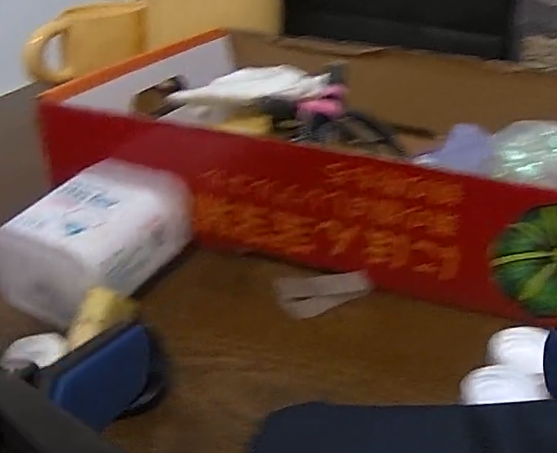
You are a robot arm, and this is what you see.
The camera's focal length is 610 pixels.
(1) camera to the surface at (470, 300) distance pls
Solution: Depth: 26.8 centimetres.
(2) Calculate the distance from the surface at (455, 329) to the surface at (323, 309).
Solution: Around 6.0 centimetres.
(3) Estimate how far the surface at (81, 265) lies from the surface at (470, 300) in the physical scene.
Solution: I'd say 17.2 centimetres.
(4) Please identify which of the surface at (455, 329) and the surface at (42, 42) is nearest the camera.
Solution: The surface at (455, 329) sits closer.
